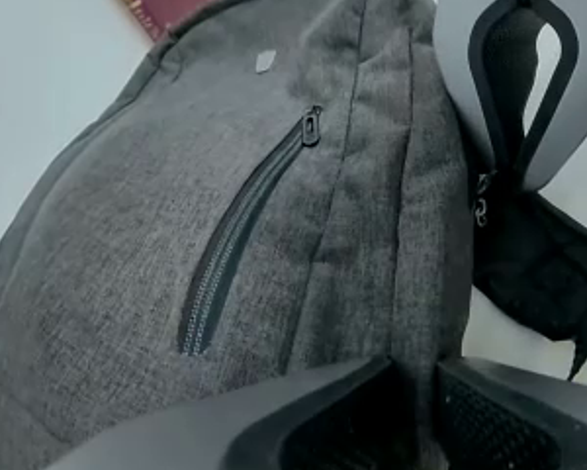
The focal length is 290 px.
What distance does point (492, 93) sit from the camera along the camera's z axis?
0.103m

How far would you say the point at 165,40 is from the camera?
29.2 cm

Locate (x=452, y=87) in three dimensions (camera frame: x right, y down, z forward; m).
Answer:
(0.072, -0.073, 0.117)

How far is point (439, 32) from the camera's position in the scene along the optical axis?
0.350 ft

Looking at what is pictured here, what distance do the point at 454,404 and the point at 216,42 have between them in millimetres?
323

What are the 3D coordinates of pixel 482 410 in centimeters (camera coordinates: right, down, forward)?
(4.7, 5.0, 6.3)

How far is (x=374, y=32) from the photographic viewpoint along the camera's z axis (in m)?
0.159

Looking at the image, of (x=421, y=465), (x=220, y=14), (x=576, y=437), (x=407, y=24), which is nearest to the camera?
(x=576, y=437)

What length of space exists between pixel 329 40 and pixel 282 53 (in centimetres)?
5.1

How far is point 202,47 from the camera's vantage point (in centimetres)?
27.0

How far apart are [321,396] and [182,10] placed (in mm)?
589

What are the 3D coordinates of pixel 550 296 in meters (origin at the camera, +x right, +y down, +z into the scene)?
(0.124, 0.035, 0.109)

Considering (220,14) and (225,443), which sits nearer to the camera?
(225,443)

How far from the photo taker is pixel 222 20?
0.255 metres

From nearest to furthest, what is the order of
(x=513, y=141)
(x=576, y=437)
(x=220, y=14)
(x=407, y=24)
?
(x=576, y=437)
(x=513, y=141)
(x=407, y=24)
(x=220, y=14)

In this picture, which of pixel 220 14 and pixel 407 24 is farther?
pixel 220 14

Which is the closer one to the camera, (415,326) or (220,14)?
(415,326)

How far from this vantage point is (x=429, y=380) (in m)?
0.094

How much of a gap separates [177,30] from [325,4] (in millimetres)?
175

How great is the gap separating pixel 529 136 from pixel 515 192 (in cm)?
3.3

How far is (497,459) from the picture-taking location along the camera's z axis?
0.055 meters

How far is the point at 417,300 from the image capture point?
4.02 inches

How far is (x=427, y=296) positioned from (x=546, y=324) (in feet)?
0.245
